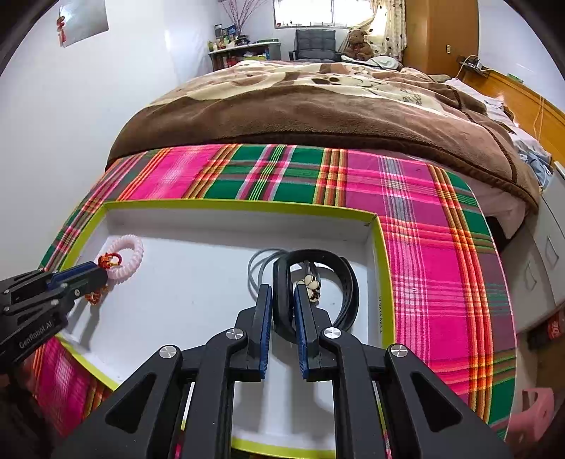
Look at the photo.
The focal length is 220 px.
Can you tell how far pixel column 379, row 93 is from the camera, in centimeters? 64.7 cm
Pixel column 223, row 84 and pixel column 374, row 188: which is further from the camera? pixel column 223, row 84
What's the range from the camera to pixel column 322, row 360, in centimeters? 6.4 cm
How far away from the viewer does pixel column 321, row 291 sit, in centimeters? 14.4 cm
